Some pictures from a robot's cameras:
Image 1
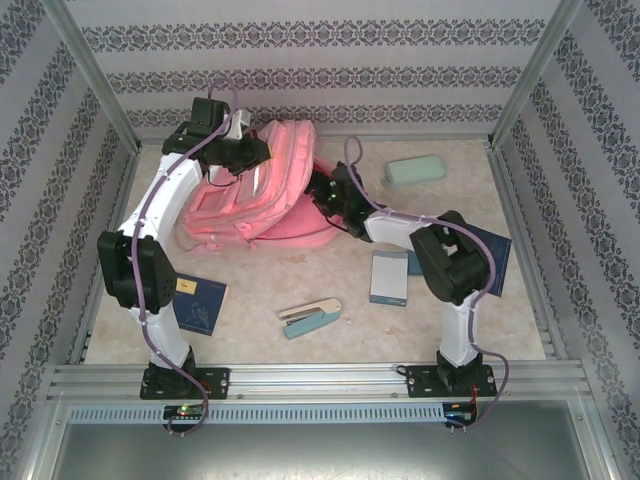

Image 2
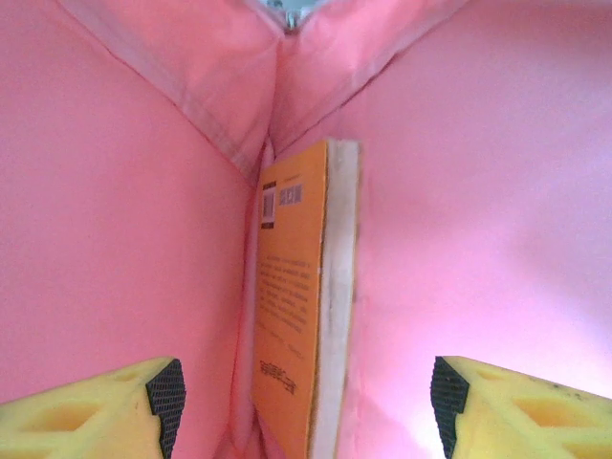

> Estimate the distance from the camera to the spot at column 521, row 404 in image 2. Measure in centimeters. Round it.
7
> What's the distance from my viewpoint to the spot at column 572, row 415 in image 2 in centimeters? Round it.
7
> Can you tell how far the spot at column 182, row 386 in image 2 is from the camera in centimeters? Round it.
9
